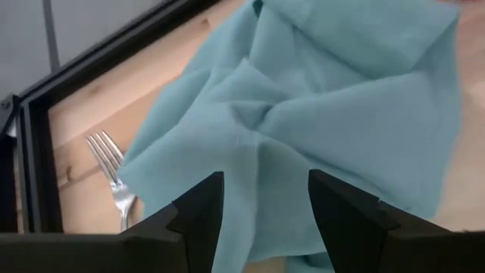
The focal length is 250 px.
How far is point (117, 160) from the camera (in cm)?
22.8
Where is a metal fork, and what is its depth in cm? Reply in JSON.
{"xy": [103, 147], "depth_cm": 23.9}
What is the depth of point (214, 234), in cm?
8.7
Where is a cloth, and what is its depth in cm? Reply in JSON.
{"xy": [315, 87], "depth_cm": 16.2}
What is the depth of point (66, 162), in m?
0.255
